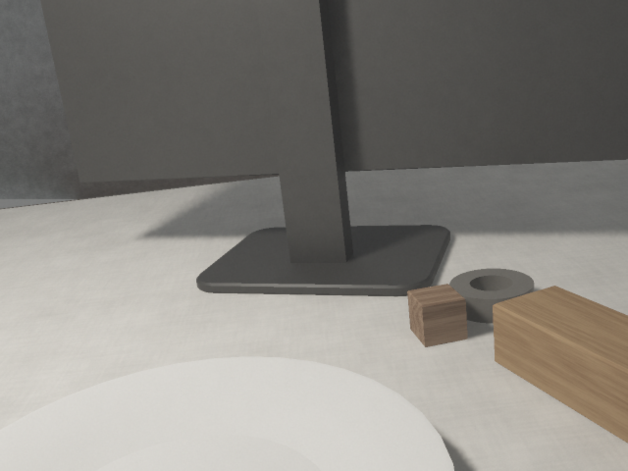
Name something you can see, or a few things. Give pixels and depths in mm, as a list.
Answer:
- monitor (336,111): 611 mm
- cube (438,315): 476 mm

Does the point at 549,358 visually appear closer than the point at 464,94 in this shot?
Yes

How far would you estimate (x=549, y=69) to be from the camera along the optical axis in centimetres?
55.6

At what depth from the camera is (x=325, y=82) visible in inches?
23.19

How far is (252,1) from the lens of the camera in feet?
2.013

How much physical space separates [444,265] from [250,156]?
0.683 feet

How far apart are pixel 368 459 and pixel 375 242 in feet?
1.152

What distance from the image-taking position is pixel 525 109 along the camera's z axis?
571 mm

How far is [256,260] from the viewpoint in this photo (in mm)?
672

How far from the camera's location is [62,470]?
376 millimetres

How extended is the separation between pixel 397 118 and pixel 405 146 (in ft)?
0.085

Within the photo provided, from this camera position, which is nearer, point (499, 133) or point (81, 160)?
point (499, 133)

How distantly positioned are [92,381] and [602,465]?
33.3 cm

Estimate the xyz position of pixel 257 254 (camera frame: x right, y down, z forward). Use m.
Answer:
(-0.056, 0.019, 0.689)

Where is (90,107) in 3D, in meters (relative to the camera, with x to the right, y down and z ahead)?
(-0.225, -0.129, 0.699)

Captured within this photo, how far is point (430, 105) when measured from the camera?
594 millimetres

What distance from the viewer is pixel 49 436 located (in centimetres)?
39.4

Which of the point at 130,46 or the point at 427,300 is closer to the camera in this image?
the point at 427,300
